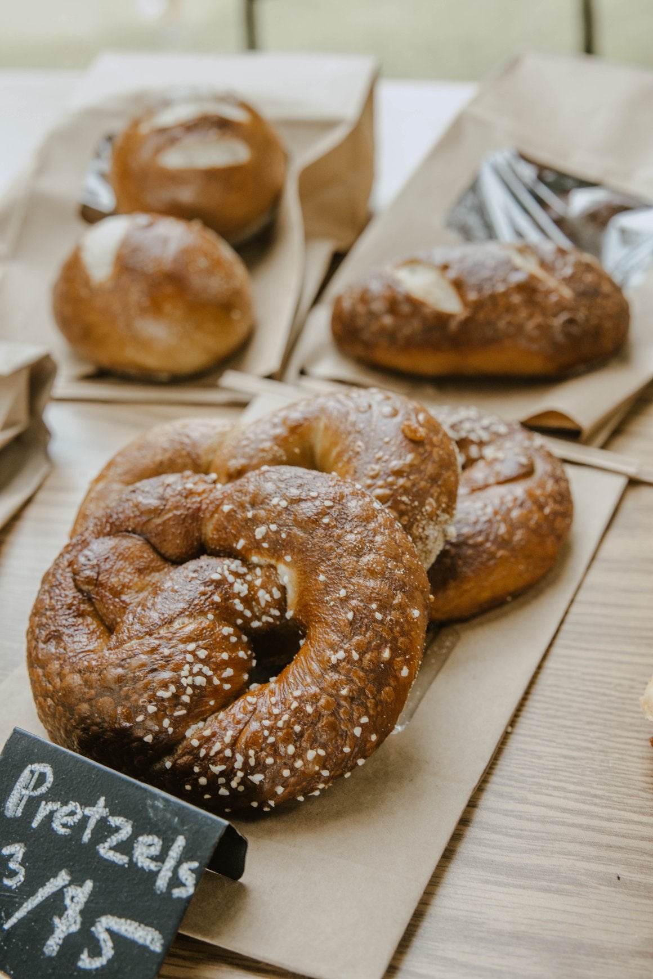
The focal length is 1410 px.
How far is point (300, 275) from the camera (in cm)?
75.7
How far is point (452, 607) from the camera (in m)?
0.552
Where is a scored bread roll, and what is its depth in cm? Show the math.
Location: (484, 311)
Edge pixels: (332, 320), (626, 308)
Apparent span = √((626 - 332)² + (320 - 308)²) = 294 px
Physical span ≈ 14.0 cm
Distance from the camera = focal length · physical span / apparent span = 1410 · 14.0 / 294 = 67.1 cm
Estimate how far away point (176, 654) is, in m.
0.481
